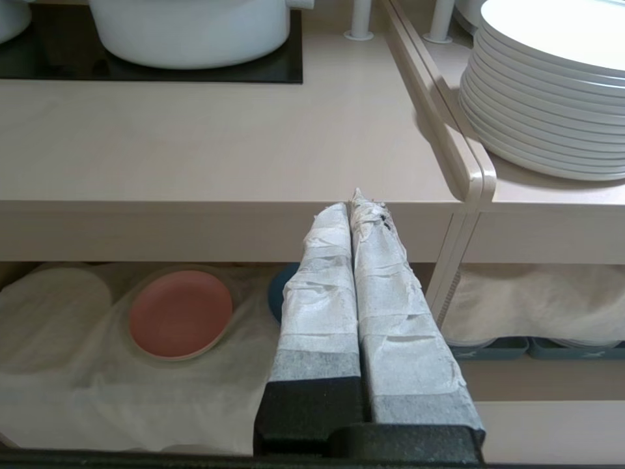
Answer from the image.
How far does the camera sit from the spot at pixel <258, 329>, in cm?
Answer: 79.1
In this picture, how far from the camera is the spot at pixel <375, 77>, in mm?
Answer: 626
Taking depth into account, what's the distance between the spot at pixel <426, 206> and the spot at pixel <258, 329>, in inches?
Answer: 18.6
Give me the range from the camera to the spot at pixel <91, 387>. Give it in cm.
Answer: 74.1
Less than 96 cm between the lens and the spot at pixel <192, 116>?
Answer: Yep
